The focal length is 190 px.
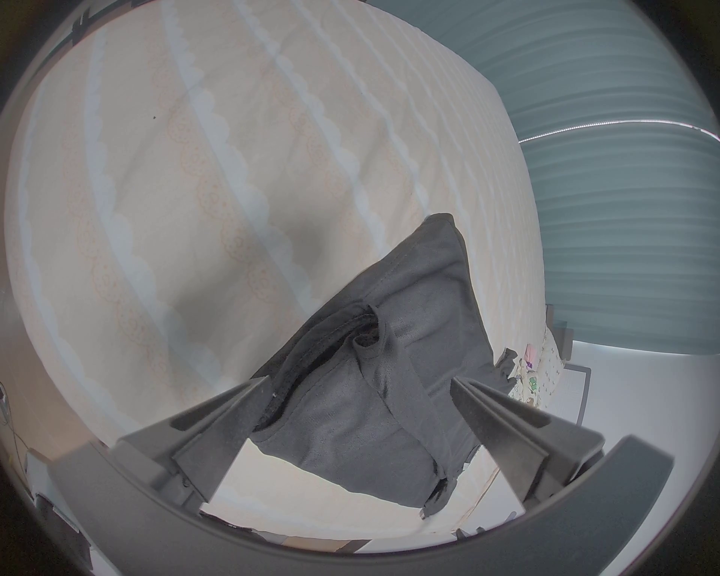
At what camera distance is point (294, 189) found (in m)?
0.116

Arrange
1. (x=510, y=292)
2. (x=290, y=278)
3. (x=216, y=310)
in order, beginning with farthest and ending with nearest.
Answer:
(x=510, y=292) → (x=290, y=278) → (x=216, y=310)

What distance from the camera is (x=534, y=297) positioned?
66.1 centimetres

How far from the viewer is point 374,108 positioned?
15.0 cm

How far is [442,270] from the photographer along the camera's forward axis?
0.635 feet

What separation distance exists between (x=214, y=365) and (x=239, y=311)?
0.036 m

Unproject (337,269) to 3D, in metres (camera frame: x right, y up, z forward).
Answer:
(-0.016, 0.013, 0.139)

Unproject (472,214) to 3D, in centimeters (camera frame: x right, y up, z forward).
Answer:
(17.2, 11.2, 26.0)

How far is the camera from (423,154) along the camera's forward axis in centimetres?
19.1

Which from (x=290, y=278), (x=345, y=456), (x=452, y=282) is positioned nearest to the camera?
(x=290, y=278)

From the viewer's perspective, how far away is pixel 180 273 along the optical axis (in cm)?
8.2

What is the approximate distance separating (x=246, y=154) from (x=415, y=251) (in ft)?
0.497

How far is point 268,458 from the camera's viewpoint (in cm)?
10.9

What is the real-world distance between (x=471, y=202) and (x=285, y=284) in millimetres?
288

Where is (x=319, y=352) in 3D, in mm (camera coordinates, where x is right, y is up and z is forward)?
(-28, -45, 129)

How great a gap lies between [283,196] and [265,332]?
0.283ft

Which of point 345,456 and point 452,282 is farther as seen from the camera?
point 452,282

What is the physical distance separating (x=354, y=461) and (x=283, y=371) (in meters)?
0.127

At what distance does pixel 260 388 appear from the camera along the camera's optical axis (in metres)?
0.081

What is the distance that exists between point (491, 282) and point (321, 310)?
1.043ft

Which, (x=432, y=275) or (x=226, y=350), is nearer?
(x=226, y=350)

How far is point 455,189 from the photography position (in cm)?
23.0

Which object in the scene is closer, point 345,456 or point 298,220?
point 298,220
